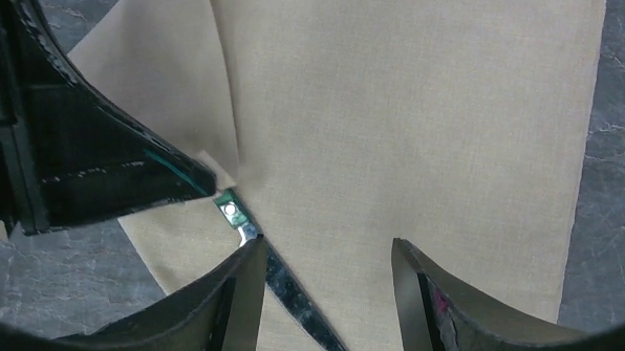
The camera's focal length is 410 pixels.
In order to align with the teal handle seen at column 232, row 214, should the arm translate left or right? left
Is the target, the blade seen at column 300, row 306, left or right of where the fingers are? left
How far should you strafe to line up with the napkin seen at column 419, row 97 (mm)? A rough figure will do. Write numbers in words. fifty-eight millimetres to the right
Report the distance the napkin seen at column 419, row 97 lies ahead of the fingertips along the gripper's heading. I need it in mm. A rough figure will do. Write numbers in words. one hundred thirty-four millimetres
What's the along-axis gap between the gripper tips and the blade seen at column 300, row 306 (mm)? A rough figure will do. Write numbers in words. thirty-three millimetres
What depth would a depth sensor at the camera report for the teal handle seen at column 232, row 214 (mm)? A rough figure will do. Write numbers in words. two hundred sixty-four millimetres
